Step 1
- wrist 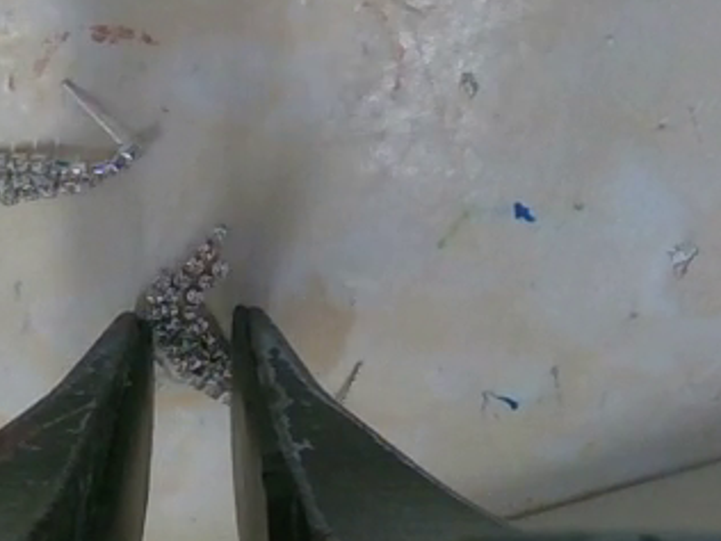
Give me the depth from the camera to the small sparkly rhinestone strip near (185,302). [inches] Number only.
5.8
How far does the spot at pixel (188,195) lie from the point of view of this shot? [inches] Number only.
5.4
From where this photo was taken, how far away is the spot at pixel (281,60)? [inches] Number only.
5.1
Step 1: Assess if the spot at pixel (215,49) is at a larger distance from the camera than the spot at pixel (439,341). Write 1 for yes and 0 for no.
0
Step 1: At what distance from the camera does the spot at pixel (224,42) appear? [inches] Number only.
5.0
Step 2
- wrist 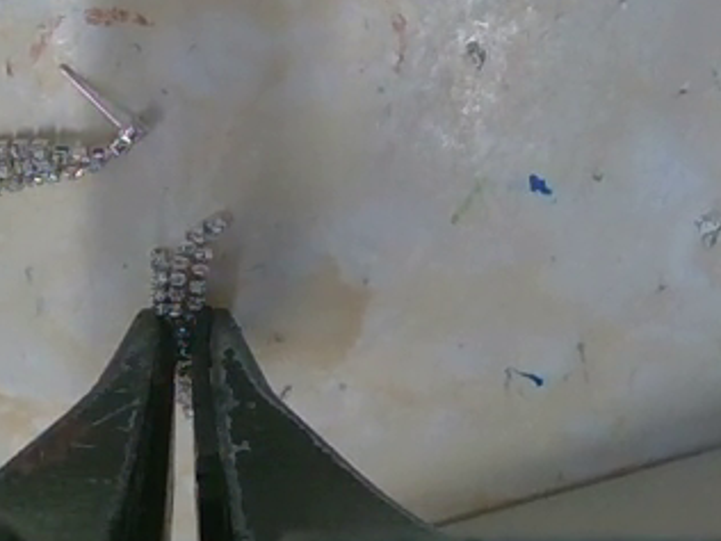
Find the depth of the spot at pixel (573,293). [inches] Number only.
6.0
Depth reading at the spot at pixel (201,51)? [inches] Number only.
5.0
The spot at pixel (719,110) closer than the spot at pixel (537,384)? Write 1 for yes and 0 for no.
1
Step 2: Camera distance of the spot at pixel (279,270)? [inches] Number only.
5.7
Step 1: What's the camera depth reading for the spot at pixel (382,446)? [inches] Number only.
3.8
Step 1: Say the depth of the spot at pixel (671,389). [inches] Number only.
6.6
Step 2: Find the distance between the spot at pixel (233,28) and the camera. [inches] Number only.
4.9
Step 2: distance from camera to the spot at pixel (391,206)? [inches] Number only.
5.6
